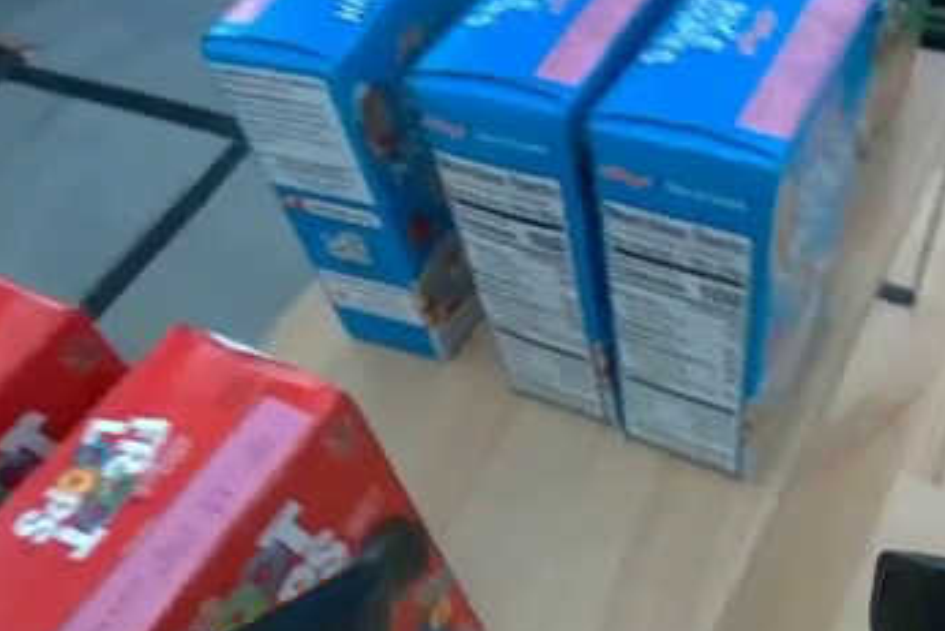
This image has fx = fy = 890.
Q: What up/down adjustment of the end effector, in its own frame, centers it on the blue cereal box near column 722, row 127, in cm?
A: 5.5 centimetres up
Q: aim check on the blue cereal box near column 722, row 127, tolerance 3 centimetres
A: no
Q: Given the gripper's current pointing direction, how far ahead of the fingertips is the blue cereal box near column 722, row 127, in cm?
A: 9.7 centimetres
